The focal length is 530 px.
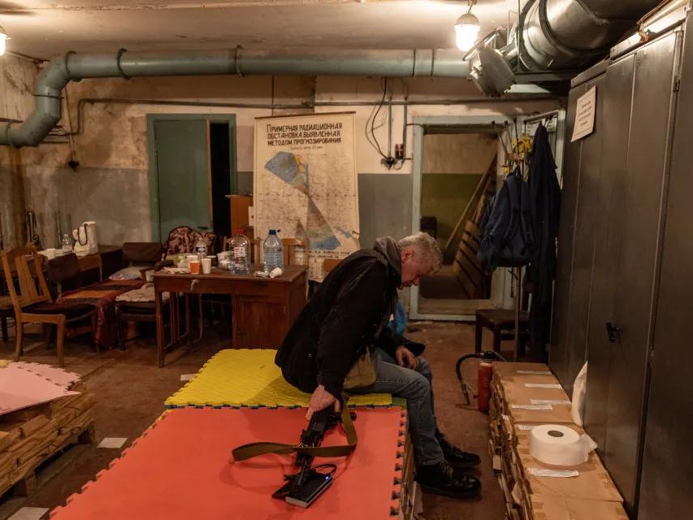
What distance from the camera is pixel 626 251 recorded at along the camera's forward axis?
2.06 metres

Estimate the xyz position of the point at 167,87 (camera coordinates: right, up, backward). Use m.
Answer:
(-2.03, 1.96, -5.98)

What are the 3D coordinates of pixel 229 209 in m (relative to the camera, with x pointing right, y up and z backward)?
(-1.52, 0.66, -6.87)

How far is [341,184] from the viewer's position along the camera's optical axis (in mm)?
5489

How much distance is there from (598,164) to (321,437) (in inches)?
67.6

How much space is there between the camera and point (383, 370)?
8.58 feet

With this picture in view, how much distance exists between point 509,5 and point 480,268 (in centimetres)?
372

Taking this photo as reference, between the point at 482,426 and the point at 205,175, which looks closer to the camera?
the point at 482,426

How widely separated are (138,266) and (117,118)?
1.74 meters

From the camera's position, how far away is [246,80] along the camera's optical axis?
5.93 m

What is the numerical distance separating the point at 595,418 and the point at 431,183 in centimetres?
666

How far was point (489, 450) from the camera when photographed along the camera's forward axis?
3.10m

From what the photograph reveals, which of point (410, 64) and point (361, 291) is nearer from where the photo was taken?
point (361, 291)

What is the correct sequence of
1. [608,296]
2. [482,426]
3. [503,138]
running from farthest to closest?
[503,138]
[482,426]
[608,296]

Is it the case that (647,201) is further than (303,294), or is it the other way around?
(303,294)

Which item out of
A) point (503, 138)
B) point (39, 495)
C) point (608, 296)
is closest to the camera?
point (608, 296)

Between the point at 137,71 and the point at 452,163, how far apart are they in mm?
5057

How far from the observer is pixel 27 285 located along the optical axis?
15.0 ft

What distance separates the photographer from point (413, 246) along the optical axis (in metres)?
2.40

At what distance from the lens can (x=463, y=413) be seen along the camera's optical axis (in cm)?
364

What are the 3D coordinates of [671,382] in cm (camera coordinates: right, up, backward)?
(102, -38, -169)

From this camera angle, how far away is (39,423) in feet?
9.01

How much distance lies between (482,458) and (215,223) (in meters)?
4.65
